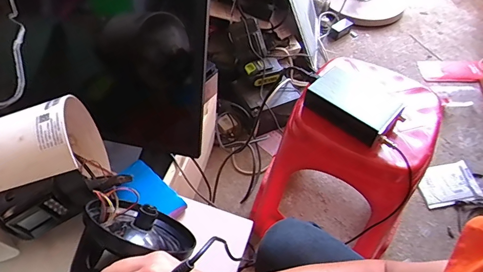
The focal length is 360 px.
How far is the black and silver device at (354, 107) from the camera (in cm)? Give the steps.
Edge pixels: (314, 80), (391, 129)
Physical span ≈ 17.0 cm
Apparent span = √((391 - 314)² + (129 - 80)²) = 91 px
Depth = focal length · physical span / apparent span = 360 · 17.0 / 91 = 67.3 cm
